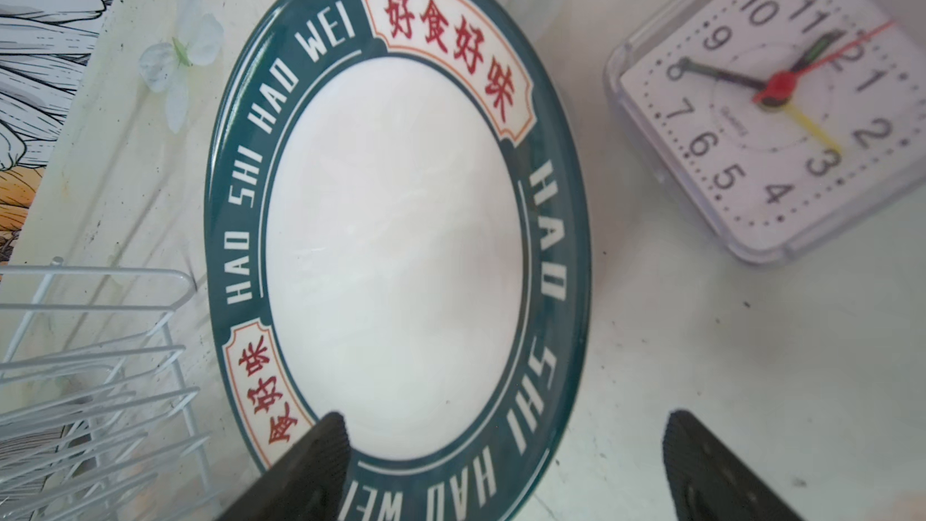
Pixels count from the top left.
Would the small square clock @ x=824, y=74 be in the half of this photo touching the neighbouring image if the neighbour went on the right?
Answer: Yes
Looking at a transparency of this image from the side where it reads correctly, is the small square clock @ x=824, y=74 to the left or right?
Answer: Right
